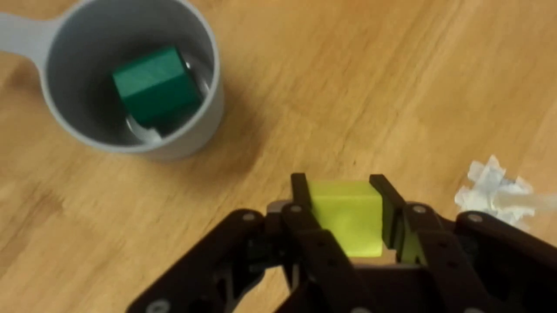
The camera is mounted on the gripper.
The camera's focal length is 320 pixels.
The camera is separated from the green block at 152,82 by 175 mm.
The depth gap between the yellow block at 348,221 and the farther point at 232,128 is 65 mm.
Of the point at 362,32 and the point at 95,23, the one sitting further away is the point at 362,32.
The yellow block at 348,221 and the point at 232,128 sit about 103 mm from each other.
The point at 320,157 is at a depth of 209 mm.
